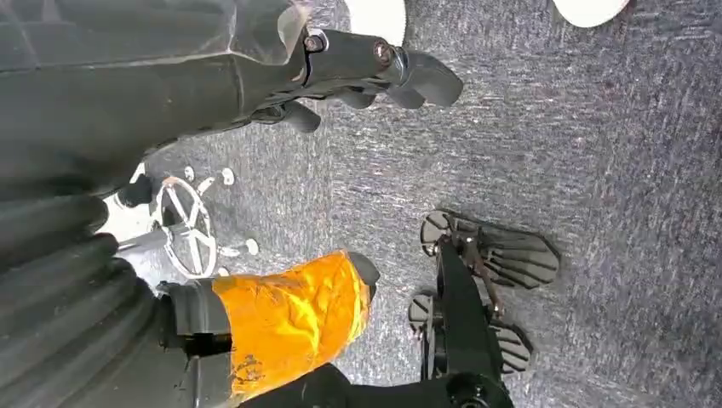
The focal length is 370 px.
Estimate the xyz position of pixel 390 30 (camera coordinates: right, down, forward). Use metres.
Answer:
(0.056, -0.324, 0.676)

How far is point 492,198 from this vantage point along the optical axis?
2.069 ft

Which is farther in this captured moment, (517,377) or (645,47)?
(517,377)

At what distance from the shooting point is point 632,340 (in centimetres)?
55.0

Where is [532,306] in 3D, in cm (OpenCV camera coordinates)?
(29.4, 17.1, 62.7)

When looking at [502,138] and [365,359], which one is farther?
[365,359]

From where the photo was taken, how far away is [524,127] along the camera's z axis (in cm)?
57.9

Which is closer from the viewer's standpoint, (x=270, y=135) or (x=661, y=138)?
(x=661, y=138)

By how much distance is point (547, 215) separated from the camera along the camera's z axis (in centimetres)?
58.4

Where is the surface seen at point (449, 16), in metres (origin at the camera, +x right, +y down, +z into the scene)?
(0.150, -0.319, 0.617)

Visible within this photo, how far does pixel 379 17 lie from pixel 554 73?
0.326m

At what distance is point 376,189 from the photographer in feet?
2.522

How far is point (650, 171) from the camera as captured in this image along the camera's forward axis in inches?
19.51

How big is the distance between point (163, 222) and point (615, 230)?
1185 millimetres

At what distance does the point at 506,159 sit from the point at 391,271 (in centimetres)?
33.4

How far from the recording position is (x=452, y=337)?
369 mm

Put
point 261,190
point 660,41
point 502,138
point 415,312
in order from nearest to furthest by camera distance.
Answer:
point 660,41 → point 502,138 → point 415,312 → point 261,190

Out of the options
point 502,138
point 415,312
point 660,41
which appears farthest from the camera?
point 415,312

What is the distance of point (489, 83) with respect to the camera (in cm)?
59.9

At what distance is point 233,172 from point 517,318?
2.584 feet

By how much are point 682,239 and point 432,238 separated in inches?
14.16

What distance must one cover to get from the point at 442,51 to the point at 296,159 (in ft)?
1.362

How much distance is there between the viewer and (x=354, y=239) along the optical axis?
832 millimetres
